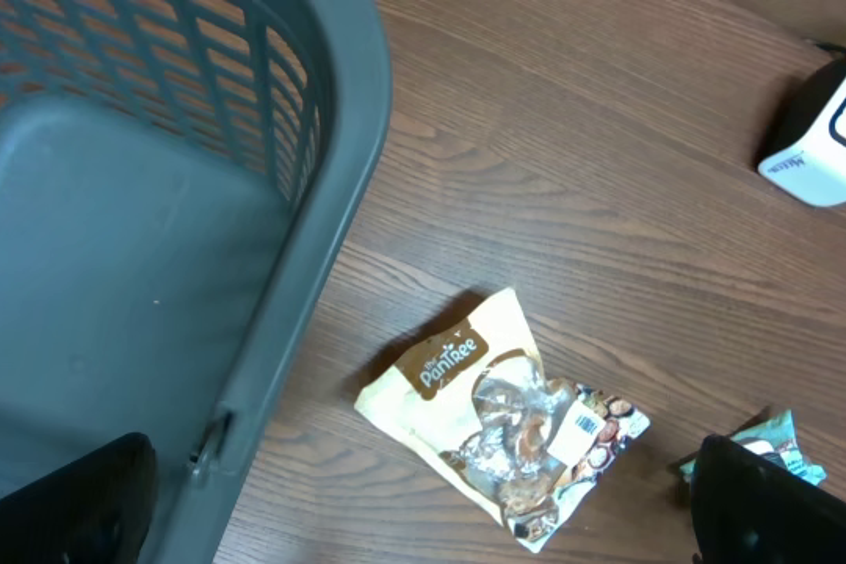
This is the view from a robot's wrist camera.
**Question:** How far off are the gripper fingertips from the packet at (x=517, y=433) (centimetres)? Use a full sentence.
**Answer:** Right now, the packet at (x=517, y=433) is 34.5 cm from the gripper tips.

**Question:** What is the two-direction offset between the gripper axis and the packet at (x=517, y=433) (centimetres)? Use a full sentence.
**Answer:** To line the gripper up with the packet at (x=517, y=433) in its own frame, it should move 8.2 cm right and 22.2 cm down.

